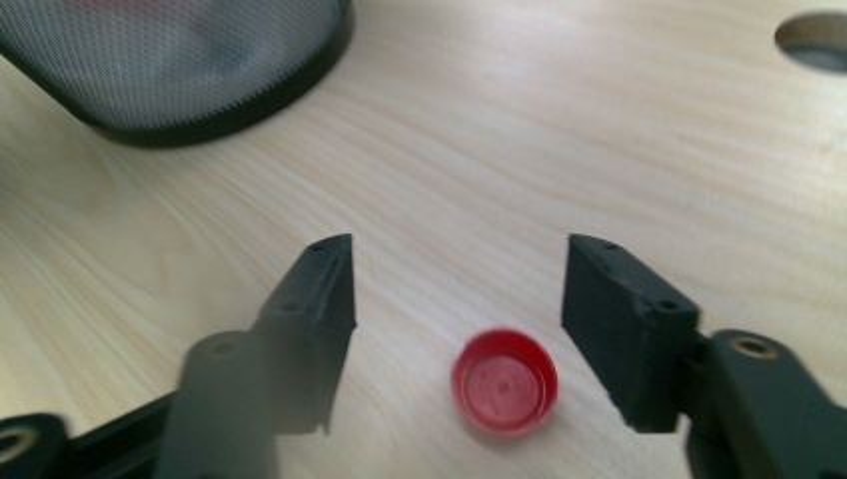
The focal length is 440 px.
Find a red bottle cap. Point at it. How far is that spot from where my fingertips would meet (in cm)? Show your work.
Where the fingertips would meet: at (457, 264), depth: about 11.2 cm
Red bottle cap: at (504, 370), depth: about 14.8 cm
Forward = object depth - fingertip depth = 14.8 - 11.2 = 3.6 cm
Right of the fingertips: about 1.9 cm
Down from the fingertips: about 3.8 cm
Distance = sqrt(forward^2 + right^2 + down^2) = sqrt(3.6^2 + 1.9^2 + 3.8^2) = 5.6 cm
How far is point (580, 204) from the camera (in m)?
0.18
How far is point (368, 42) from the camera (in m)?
0.27
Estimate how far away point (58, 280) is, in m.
0.20
